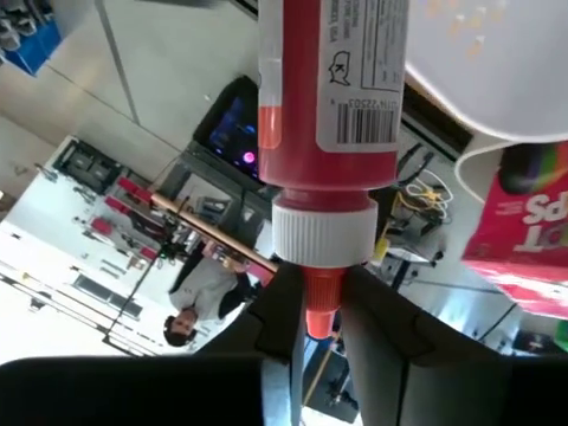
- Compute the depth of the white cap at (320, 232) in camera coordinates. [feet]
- I'd say 0.3 ft.
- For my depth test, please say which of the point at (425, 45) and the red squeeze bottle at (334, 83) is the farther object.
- The point at (425, 45) sits farther back.
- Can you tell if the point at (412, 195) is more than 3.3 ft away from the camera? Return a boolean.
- True
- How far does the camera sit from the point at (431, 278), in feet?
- Maybe 11.8 ft.
